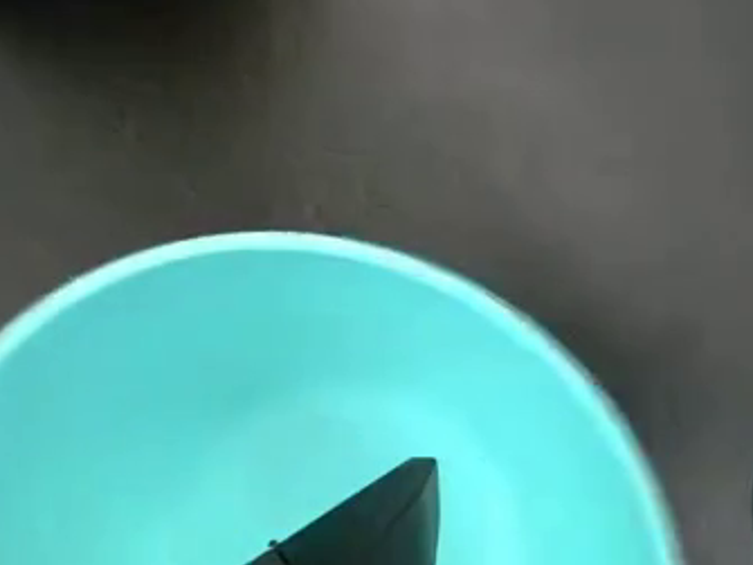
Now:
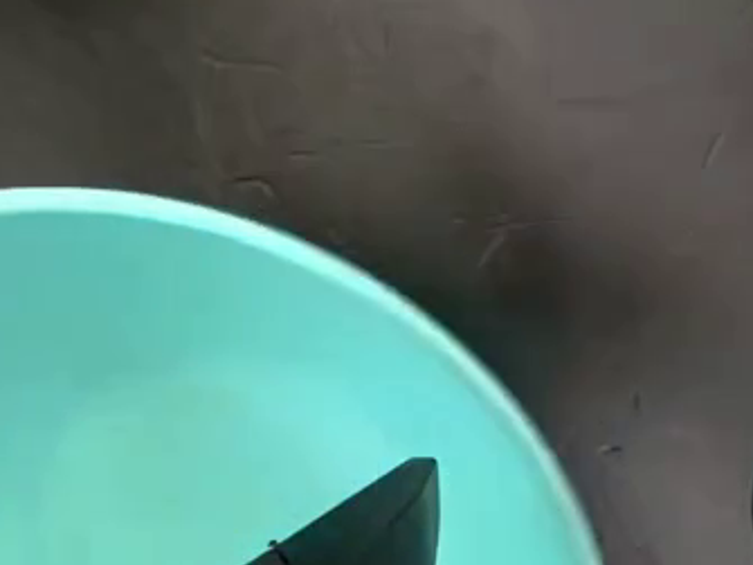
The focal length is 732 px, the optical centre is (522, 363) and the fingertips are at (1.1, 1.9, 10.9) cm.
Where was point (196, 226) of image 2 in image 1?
[345, 255]
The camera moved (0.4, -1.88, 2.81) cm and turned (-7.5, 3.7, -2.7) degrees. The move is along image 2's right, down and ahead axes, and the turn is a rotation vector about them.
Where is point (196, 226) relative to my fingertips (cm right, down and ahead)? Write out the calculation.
Match in image 1: (345, 255)
Lens distortion: small
Corrected for the turn = (345, 255) rotated by (7.5, -3.7, 2.7) degrees = (296, 142)
Shift in x = 296 - 196 = 100 px
Pixels from centre = 296 - 522 = -226 px
Depth = (focal length * move right - pixels from centre * move ahead) / shift = (732 * 0.4 - (-226) * 2.81) / 100 = (292.8 - (-635.06)) / 100 = 927.86 / 100 = 9.3 cm
Right of the camera = (x - centre x) * depth / focal length = (196 - 522) * 9.3 / 732 = -4.1 cm
Down from the camera = (y - centre y) * depth / focal length = (226 - 363) * 9.3 / 732 = -1.7 cm
Offset = (right, down, depth) - fingertips = (-4.1, -1.7, 9.3) - (1.1, 1.9, 10.9) = (-5.2, -3.6, -1.6) cm
Between the fingers? no
